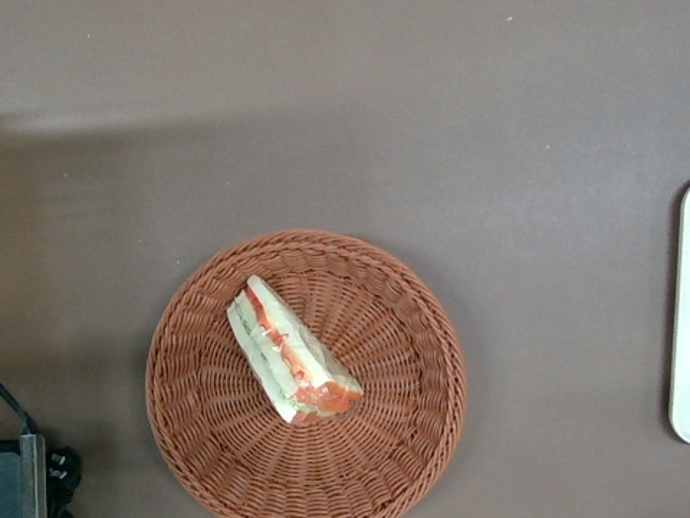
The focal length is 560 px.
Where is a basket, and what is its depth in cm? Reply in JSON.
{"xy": [306, 482], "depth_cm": 56.3}
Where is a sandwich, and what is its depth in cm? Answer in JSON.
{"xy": [289, 350], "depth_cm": 45.2}
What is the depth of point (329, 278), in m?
0.53
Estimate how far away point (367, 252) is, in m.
0.49
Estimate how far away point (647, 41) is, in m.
0.51
